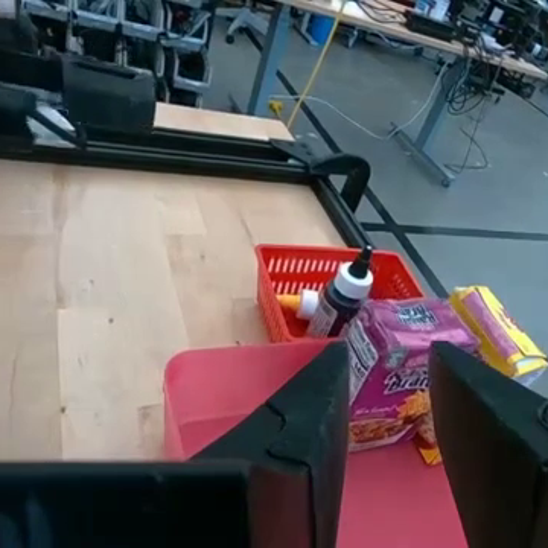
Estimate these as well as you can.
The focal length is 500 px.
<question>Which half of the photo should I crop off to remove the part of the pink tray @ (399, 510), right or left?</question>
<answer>right</answer>
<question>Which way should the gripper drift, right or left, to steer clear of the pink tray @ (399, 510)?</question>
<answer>left</answer>
